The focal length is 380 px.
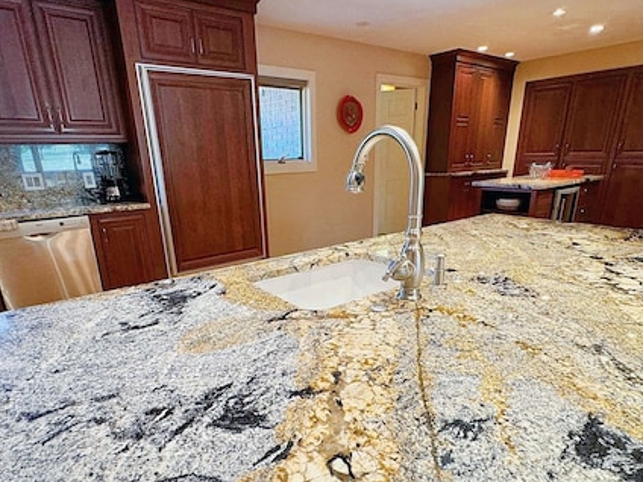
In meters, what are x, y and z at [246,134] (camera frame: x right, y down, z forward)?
(-0.61, -0.82, 3.16)

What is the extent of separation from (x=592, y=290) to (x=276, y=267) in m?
0.88

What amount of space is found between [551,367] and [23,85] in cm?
319

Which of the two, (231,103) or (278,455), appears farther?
(231,103)

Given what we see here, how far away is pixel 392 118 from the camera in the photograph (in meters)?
5.32

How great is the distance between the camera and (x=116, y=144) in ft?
9.94

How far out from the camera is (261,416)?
0.53m

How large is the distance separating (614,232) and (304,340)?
5.07 ft

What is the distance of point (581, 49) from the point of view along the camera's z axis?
5137 mm

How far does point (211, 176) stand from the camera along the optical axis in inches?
119

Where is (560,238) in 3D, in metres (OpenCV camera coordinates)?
(0.95, 0.01, 1.56)

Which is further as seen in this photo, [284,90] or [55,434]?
[284,90]

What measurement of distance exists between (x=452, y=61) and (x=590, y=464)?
5.24m

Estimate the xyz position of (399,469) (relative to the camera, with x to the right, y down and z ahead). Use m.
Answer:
(0.09, 0.28, 0.43)

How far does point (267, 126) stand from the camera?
13.2 feet

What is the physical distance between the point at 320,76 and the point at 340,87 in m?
0.27

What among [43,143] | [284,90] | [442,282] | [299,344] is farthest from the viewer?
[284,90]

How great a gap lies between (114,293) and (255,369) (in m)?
0.60

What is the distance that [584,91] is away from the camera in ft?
17.0

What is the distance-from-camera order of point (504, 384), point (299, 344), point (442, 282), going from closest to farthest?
point (504, 384) < point (299, 344) < point (442, 282)

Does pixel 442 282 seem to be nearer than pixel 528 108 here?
Yes

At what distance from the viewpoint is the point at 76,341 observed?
76 centimetres

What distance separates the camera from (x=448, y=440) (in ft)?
1.57
